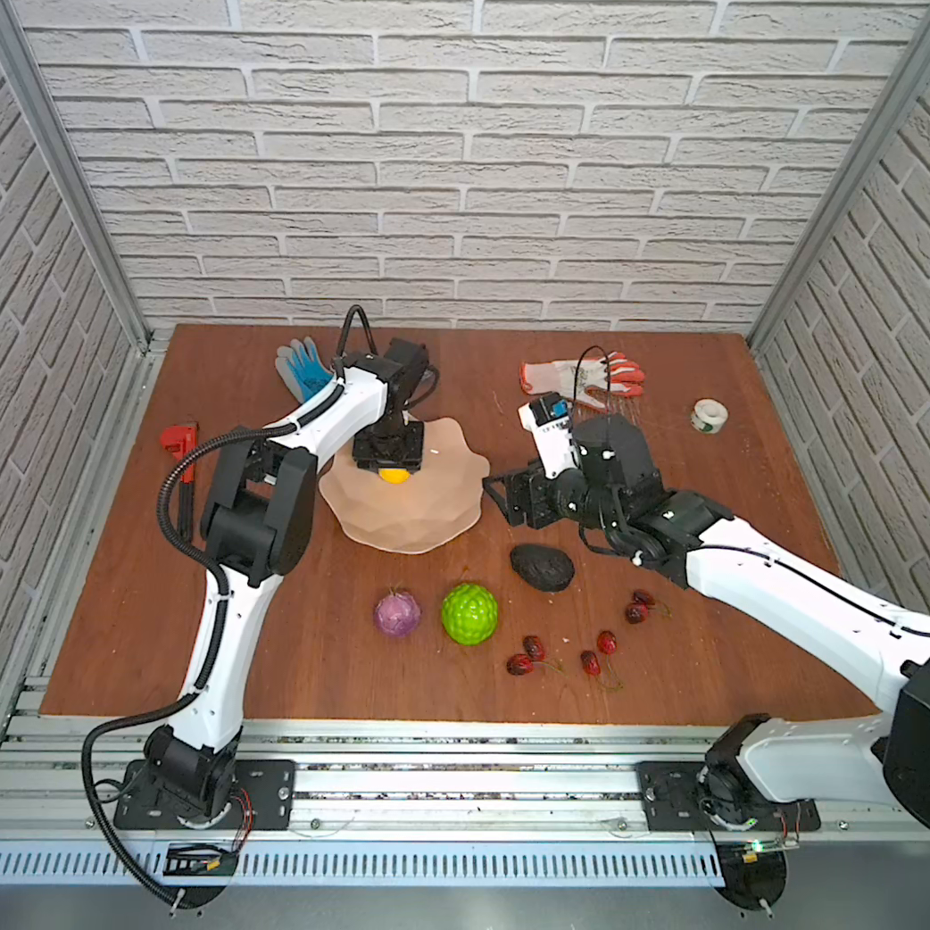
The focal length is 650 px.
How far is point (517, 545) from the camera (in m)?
0.965
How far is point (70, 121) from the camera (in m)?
0.955
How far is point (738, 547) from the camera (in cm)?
55.8
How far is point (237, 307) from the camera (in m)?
1.235
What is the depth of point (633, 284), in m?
1.207
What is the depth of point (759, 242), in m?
1.132
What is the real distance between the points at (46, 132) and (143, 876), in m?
0.959
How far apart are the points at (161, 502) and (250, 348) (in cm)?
71.0
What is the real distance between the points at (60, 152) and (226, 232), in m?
0.263
